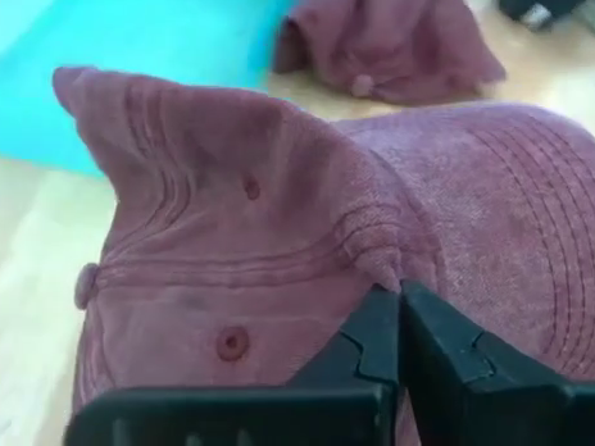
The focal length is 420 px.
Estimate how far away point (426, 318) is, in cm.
8.0
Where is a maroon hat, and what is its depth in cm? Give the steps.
Location: (389, 40)
Endpoints: (278, 44), (484, 44)
Span in the image = 484 - 278 = 206 px
Physical span ≈ 16.3 cm
Depth = focal length * physical span / span in the image = 420 * 16.3 / 206 = 33.2 cm
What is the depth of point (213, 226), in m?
0.134
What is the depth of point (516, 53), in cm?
40.6
